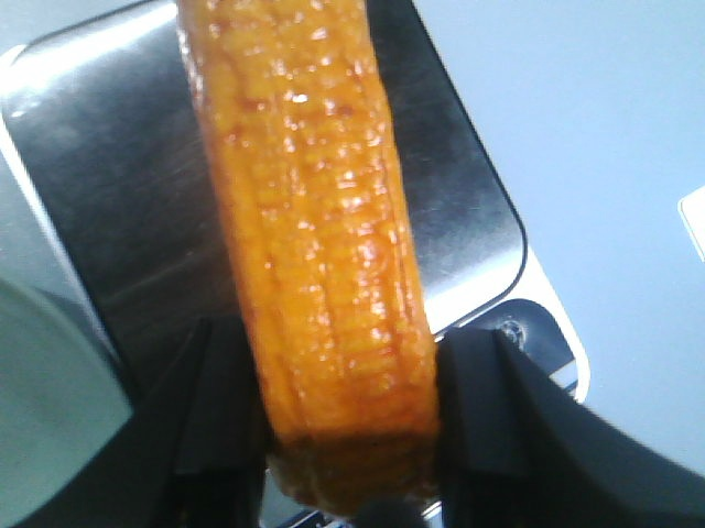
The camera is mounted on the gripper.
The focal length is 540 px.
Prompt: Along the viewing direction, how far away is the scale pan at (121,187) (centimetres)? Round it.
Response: 16

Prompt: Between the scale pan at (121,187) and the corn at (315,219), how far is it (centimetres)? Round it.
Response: 10

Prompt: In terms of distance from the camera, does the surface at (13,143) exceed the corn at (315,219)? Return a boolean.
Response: true

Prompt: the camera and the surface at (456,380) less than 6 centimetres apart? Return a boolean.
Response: false

